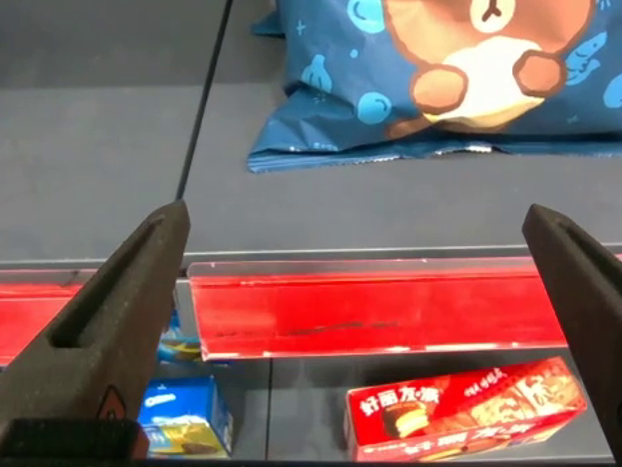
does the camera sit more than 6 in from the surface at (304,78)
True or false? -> True
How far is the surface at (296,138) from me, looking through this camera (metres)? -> 0.218 m
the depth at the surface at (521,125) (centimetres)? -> 20.2 cm
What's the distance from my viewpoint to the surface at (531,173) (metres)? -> 0.216 m
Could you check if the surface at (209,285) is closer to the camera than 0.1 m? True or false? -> False
